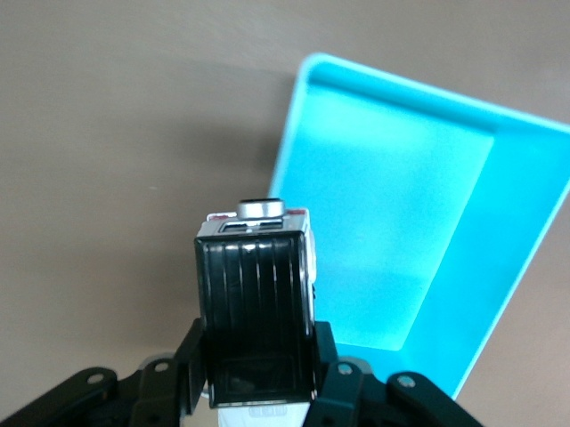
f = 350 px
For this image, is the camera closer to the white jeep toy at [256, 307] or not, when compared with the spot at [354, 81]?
Yes
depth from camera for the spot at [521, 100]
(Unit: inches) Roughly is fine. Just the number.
14
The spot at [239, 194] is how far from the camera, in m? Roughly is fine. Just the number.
0.37
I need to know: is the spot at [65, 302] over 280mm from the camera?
Yes
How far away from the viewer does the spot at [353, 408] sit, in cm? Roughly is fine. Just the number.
9
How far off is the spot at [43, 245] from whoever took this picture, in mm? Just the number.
365
